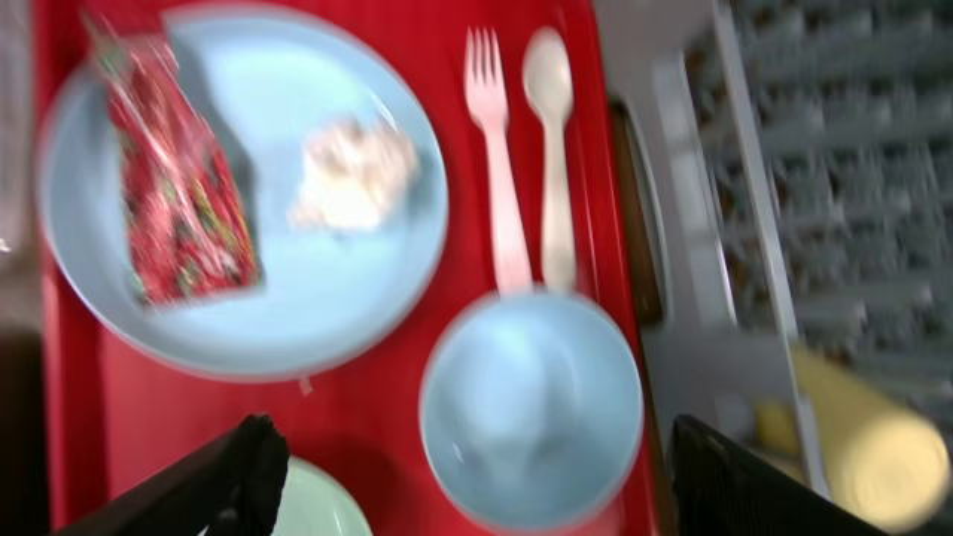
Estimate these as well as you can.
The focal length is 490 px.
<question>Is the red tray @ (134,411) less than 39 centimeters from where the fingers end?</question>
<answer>yes</answer>
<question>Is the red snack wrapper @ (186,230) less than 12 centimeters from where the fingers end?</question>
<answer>no</answer>
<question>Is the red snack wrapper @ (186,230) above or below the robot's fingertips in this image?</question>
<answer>above</answer>
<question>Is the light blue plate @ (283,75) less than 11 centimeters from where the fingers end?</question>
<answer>no</answer>
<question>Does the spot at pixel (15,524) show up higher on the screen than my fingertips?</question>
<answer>no</answer>
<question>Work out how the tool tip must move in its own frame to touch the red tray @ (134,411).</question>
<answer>left: 16.4 centimeters / down: 9.0 centimeters / forward: 10.5 centimeters</answer>
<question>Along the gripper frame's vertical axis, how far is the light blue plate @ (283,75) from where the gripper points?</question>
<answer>up: 5.2 centimeters</answer>
